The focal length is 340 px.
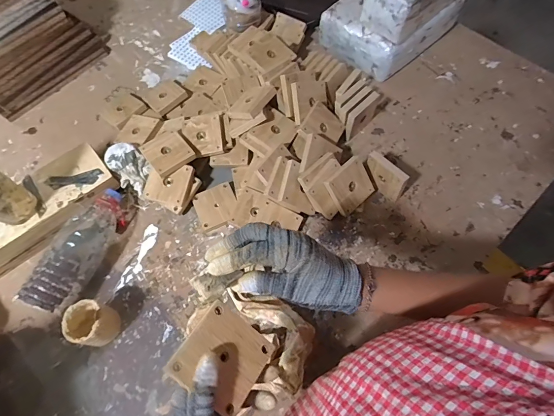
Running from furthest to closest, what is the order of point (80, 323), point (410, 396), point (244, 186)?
point (244, 186) > point (80, 323) > point (410, 396)

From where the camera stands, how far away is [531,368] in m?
0.206

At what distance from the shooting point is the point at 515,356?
0.709ft

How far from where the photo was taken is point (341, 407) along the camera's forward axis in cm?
25.2

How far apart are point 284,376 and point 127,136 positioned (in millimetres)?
579

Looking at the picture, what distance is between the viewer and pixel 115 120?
2.538ft

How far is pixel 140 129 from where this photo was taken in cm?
74.4

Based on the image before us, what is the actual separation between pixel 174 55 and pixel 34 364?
0.744 metres

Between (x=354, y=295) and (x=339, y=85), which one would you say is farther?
(x=339, y=85)

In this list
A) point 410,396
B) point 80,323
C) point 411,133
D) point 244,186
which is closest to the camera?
point 410,396

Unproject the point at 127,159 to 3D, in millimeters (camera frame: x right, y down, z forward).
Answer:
(-295, -95, 673)

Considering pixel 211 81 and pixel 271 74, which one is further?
pixel 211 81

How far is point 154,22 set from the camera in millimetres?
945

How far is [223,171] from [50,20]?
0.534 m

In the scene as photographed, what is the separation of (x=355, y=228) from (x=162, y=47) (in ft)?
2.270

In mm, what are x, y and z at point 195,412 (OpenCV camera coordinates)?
(-71, 177, 296)

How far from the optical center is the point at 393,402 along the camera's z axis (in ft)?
0.754

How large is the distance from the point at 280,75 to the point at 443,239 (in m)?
0.456

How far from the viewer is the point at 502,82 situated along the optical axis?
84.5cm

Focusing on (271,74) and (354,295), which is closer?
(354,295)

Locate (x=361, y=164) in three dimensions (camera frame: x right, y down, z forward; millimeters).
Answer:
(158, -82, 643)

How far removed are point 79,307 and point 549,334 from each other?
611 millimetres

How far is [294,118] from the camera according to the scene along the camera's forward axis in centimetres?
71.3
